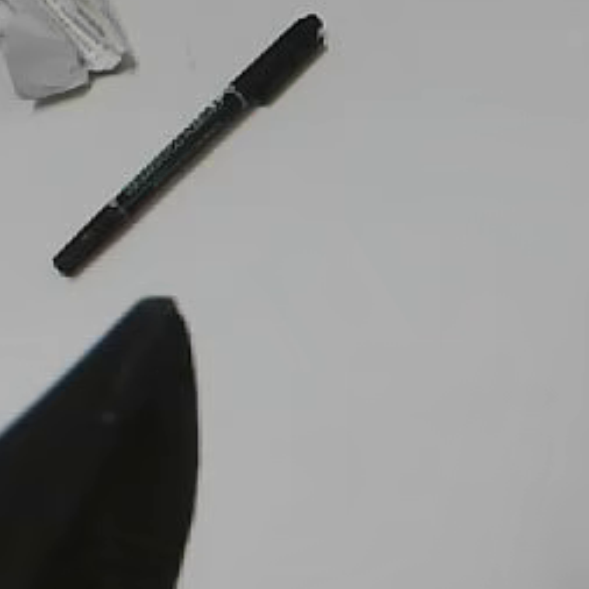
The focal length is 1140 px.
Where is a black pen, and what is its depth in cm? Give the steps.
Position in the image: (261, 82)
Endpoints: (64, 273), (320, 25)
Span in the image = √((320 − 64)² + (273 − 25)²) = 356 px
True span ≈ 13.4 cm
Distance = focal length × true span ÷ span in the image = 1140 × 13.4 ÷ 356 = 42.9 cm
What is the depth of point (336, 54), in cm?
44.6
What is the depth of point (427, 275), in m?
0.385
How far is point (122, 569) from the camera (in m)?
0.094
